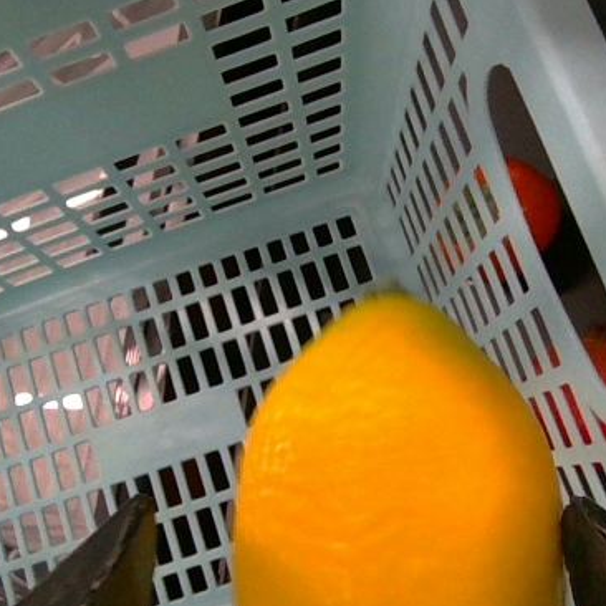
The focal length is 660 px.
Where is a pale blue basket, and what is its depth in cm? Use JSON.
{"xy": [17, 217], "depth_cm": 31.4}
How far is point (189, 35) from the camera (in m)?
0.25
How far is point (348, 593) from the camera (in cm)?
8.9
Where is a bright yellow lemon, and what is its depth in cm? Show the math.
Location: (398, 532)
Endpoints: (234, 525), (558, 525)
Span in the image = 558 − 234 = 324 px
Physical span ≈ 4.8 cm
Distance from the camera = focal length × physical span / span in the image = 660 × 4.8 / 324 = 9.8 cm
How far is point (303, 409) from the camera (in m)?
0.10
